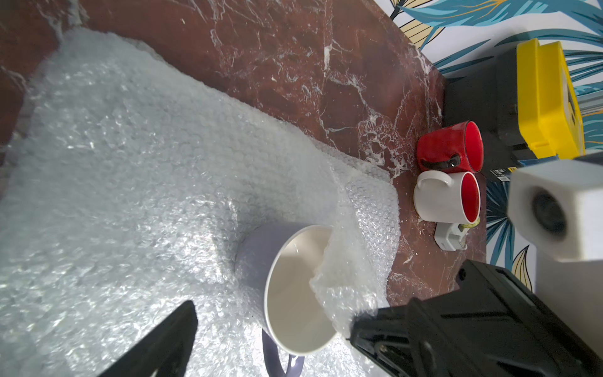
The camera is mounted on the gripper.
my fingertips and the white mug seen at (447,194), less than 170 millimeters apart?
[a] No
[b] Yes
a
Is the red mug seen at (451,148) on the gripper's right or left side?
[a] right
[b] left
a
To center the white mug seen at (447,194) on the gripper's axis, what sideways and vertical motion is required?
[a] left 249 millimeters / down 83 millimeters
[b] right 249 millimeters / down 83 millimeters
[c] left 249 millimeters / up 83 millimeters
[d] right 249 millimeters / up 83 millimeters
b
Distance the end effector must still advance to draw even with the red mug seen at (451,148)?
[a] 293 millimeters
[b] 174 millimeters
a
